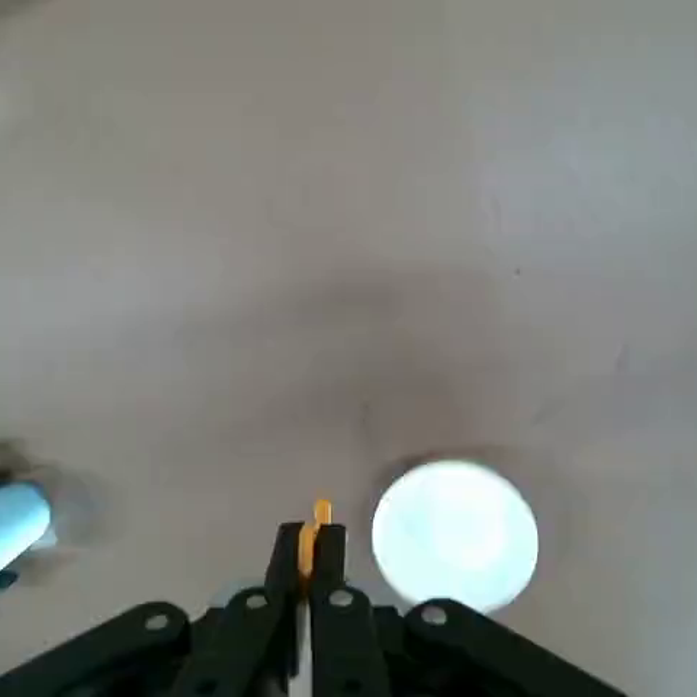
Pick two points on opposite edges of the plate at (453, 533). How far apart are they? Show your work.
Actual span ≈ 12.0 cm
Edge pixels: (372, 523), (539, 544)
Apparent span = √((539 - 372)² + (544 - 523)²) = 168 px
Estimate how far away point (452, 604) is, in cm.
10.3
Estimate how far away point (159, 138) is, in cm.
44.3
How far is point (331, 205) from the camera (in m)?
0.427
